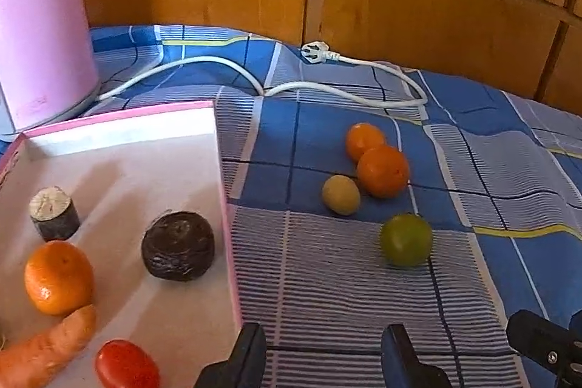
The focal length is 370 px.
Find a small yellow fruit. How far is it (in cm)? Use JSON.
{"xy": [341, 195], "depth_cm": 25.0}
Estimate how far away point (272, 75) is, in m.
0.400
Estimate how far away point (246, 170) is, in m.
0.279
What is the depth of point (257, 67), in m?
0.418
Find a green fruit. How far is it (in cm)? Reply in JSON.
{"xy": [406, 240], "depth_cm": 21.5}
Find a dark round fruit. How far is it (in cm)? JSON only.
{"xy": [178, 245], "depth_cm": 18.5}
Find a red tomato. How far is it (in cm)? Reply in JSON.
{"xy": [127, 371], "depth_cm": 13.4}
